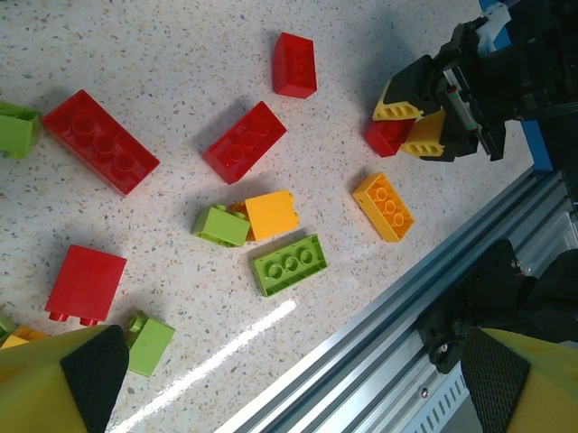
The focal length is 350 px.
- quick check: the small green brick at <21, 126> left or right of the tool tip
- Left
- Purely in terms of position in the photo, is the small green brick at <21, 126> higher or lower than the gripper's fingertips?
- Higher
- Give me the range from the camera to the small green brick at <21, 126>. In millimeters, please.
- 192 mm
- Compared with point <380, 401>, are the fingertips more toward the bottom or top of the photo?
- Top
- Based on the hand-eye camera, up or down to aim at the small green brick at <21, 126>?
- Up
